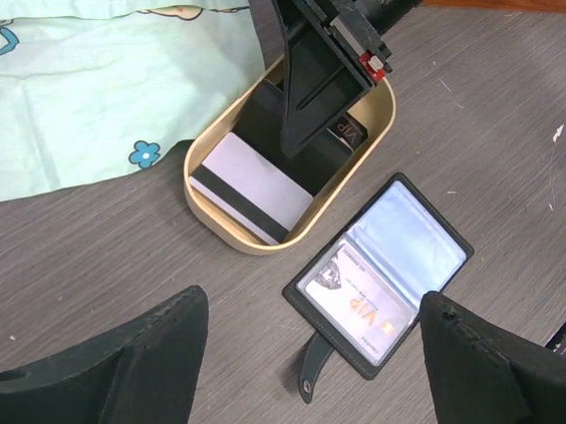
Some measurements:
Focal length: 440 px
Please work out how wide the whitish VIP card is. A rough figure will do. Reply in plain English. Somewhere near 6 centimeters.
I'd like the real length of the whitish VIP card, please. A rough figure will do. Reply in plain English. That's around 9 centimeters.
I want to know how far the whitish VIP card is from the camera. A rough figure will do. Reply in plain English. 36 centimeters or so.
